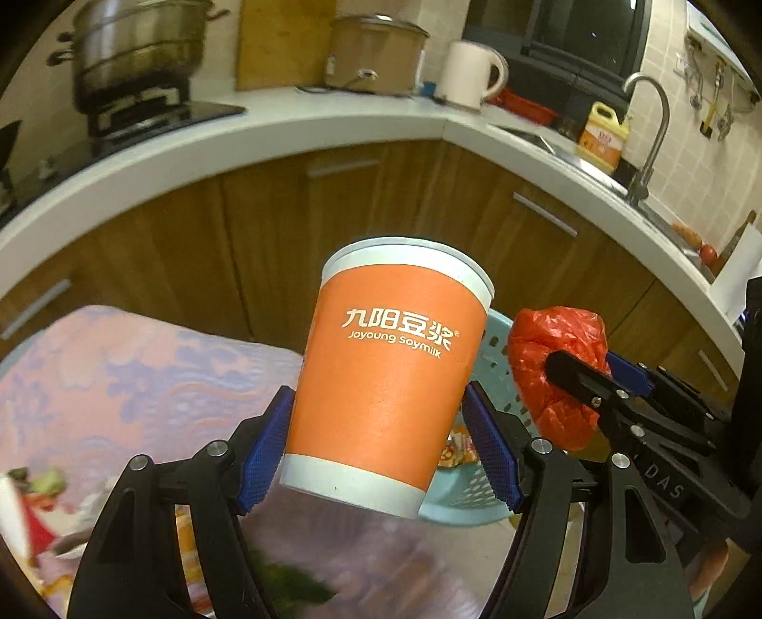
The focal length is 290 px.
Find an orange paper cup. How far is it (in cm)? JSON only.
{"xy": [400, 312], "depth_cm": 10.0}
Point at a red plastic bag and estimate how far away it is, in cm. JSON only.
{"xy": [562, 420], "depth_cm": 12.5}
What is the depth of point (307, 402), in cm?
9.6
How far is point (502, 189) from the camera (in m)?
0.496
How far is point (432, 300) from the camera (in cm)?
10.2
